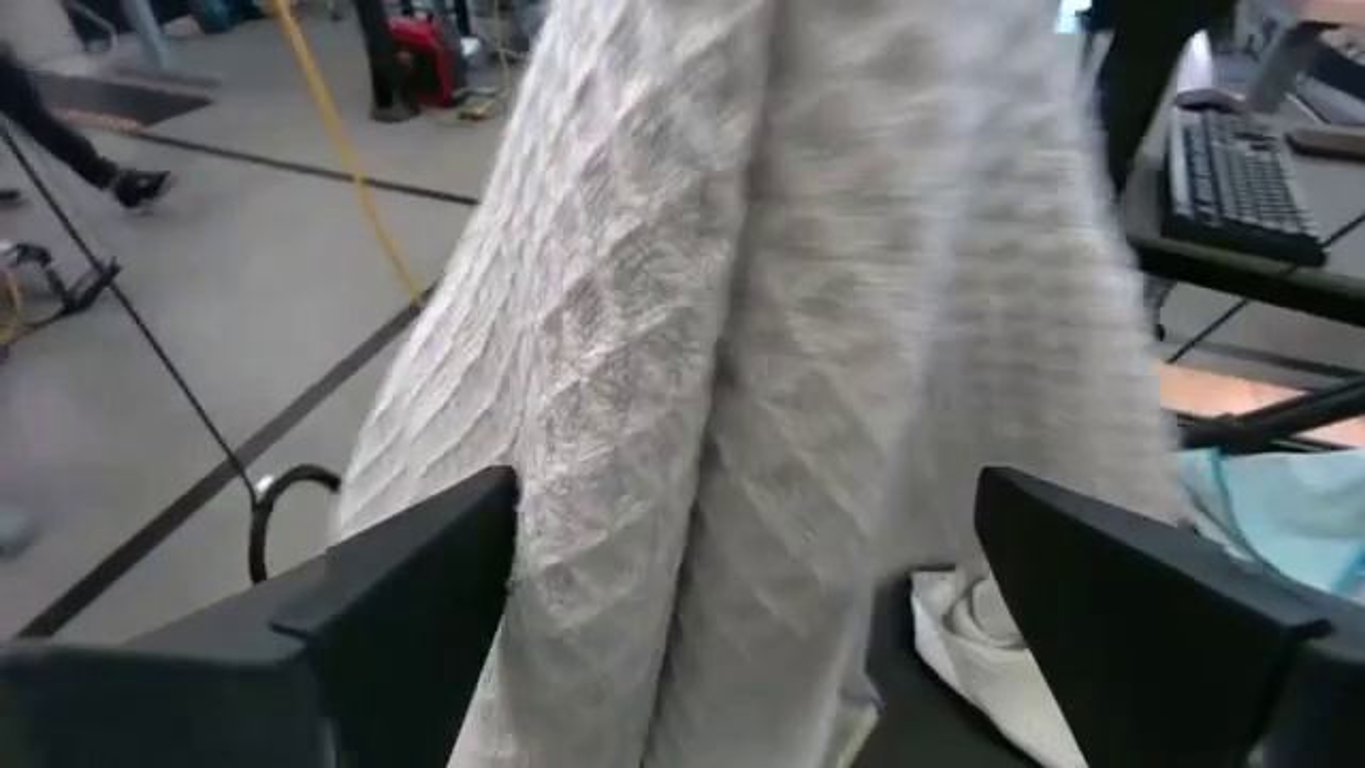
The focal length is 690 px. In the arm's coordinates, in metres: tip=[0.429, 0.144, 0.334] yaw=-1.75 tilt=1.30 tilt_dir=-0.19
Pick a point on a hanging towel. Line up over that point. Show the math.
Hanging towel: at (768, 321)
Spot straight below the gripper: (752, 511)
Gap right in the picture: about 0.001 m
Gap up in the picture: about 0.002 m
Picture right, in the arm's axes = (cos(yaw), sin(yaw)) = (cos(-1.75), sin(-1.75)) = (-0.178, -0.984)
Picture up, in the arm's axes = (-sin(yaw), cos(yaw)) = (0.984, -0.178)
Move = gap right * picture right + gap up * picture up = 0.001 * (-0.178, -0.984) + 0.002 * (0.984, -0.178) = (0.002, -0.001) m
Target = tip + move = (0.429, 0.144) + (0.002, -0.001) = (0.431, 0.143) m
Distance to move = sqrt(0.002^2 + (-0.001)^2) = 0.002 m
Lined up already (within 0.02 m)? 0.002 < 0.02, so yes
